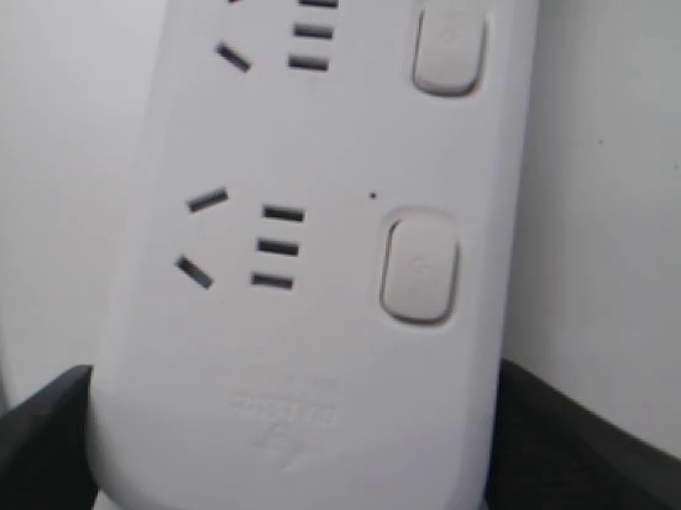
Q1. In the camera image, which way should you not move to go from the switch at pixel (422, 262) toward the power strip, left or right?
A1. Right.

Q2. Listing them right to left as the camera sees them, which should I name first, the switch or the power strip?
A2. The switch.

